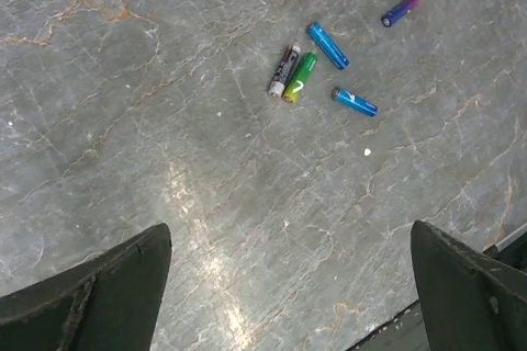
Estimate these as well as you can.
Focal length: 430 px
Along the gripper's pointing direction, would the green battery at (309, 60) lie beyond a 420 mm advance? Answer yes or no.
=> no
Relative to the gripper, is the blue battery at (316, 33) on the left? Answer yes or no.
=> no
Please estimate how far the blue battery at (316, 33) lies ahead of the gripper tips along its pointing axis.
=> 0.221 m
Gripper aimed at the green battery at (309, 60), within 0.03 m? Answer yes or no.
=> no
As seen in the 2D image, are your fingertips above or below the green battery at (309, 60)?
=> below
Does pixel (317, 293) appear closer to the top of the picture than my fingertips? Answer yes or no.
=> no
